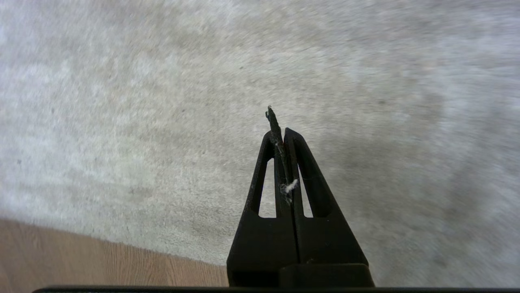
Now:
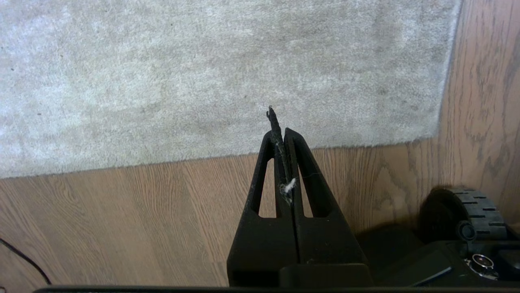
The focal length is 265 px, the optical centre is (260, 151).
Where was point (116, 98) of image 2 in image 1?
[104, 170]
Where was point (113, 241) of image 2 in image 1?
out of view
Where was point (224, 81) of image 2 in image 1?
[234, 189]
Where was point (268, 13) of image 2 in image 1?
[310, 129]
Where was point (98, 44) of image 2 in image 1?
[95, 110]
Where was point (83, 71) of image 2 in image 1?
[73, 132]
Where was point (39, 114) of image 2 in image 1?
[19, 161]
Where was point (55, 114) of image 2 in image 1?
[36, 166]
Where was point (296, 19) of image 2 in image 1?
[346, 146]
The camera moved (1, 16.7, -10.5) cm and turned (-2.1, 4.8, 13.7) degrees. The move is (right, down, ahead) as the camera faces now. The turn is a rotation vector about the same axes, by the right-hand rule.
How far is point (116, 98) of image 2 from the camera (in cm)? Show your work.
Same point in image 1: (104, 170)
Lens distortion: small
Corrected for the turn = (104, 170) rotated by (2.1, -4.8, -13.7) degrees = (82, 202)
Disparity in y = 202 - 98 = 104 px
Pixels from centre = 202 - 151 = 51 px
Depth = (focal length · move down - pixels from centre · move ahead) / disparity = (265 · 16.7 - 51 · (-10.5)) / 104 = (4425.5 - (-535.5)) / 104 = 4961 / 104 = 47.7 cm
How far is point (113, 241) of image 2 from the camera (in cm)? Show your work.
Same point in image 1: out of view, so can't triangulate
Depth by eye ≈ 63.1 cm
